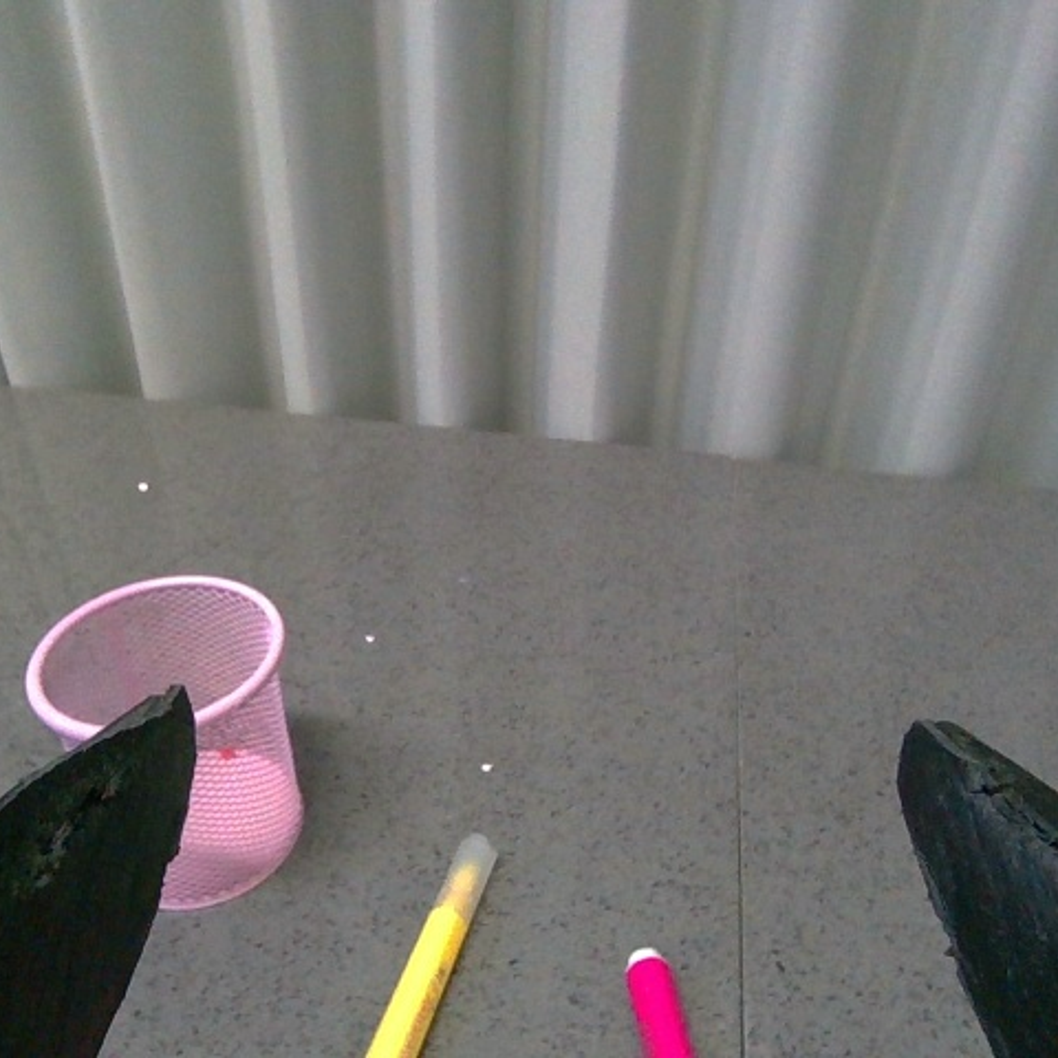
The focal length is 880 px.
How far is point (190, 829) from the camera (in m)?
0.314
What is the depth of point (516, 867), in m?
0.348
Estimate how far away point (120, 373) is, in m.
0.777
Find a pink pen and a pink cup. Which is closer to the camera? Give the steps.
Pink pen: at (646, 970), depth: about 30.1 cm
Pink cup: at (206, 633), depth: about 35.0 cm
Comparison: 30.1 < 35.0
Answer: pink pen
